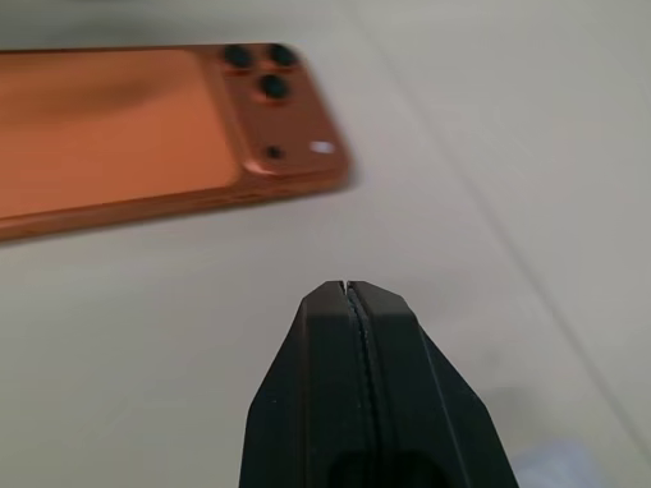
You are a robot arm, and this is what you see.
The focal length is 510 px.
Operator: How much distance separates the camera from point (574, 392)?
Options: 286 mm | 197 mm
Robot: 197 mm
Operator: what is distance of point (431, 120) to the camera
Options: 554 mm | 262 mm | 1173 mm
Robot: 262 mm
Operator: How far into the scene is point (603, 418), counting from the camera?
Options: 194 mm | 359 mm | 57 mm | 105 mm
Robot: 194 mm
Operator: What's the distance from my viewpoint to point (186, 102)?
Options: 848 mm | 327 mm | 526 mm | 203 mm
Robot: 203 mm
